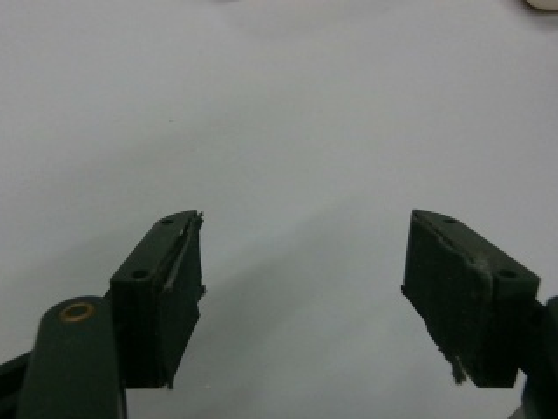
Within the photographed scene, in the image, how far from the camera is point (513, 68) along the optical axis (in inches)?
7.97

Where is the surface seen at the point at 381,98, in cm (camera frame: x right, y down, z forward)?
(4.8, -5.2, 17.7)

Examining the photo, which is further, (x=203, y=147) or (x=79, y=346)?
(x=203, y=147)

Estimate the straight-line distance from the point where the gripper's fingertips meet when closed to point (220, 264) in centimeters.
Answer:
3.9

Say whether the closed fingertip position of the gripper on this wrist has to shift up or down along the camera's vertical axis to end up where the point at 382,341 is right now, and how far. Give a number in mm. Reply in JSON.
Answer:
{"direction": "down", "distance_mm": 39}

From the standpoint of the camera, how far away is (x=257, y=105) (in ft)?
0.542

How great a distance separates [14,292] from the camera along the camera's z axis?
12.2cm

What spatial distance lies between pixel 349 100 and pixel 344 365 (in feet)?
0.371

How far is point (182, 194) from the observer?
145 mm

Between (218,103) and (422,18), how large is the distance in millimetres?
127

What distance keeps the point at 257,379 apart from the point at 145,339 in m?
0.067

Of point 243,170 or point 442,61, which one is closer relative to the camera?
point 243,170

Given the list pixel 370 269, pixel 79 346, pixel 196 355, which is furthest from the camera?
pixel 370 269

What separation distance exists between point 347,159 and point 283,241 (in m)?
0.047

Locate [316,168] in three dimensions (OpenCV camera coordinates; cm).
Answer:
(1.6, -1.7, 15.8)

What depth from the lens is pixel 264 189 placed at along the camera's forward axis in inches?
5.95

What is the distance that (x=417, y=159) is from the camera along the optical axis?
167 millimetres

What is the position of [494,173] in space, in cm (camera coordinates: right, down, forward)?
(9.7, -1.6, 17.1)

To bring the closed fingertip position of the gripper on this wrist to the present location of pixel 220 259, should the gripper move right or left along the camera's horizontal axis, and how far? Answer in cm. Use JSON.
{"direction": "left", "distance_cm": 2.9}

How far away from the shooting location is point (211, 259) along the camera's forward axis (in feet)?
0.449

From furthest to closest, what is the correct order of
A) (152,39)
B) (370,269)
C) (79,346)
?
1. (152,39)
2. (370,269)
3. (79,346)

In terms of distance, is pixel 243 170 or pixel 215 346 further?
pixel 243 170

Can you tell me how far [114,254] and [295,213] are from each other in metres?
0.068

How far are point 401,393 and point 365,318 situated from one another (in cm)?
2.7

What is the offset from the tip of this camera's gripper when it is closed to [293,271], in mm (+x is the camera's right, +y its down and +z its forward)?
(-3, 15, 26)

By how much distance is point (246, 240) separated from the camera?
14.2 centimetres

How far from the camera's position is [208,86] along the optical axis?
16.6 centimetres
